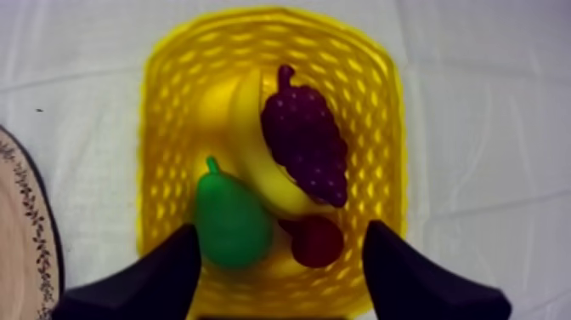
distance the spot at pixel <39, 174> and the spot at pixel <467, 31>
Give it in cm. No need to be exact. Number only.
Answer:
52
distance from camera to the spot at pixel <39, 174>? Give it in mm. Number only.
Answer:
264
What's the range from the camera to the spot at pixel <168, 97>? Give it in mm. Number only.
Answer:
225
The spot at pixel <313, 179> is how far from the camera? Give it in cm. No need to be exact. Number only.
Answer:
27
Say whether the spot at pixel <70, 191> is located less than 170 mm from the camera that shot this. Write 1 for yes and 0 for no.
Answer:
0
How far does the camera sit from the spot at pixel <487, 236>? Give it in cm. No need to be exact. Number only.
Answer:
34
